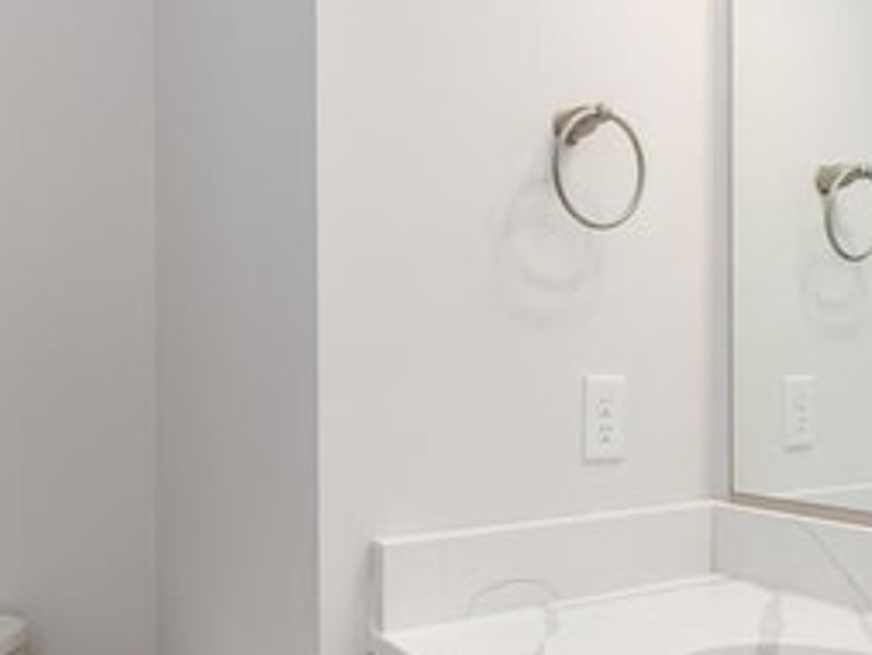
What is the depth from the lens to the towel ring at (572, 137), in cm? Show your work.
Opposite edges: (599, 103), (599, 233)
True span parallel to the image plane ~ 16.0 cm
Span in pixels = 233 - 103 = 130 px
Focal length ~ 870 px
Depth = focal length * true span / span in pixels = 870 * 16.0 / 130 = 107.1 cm
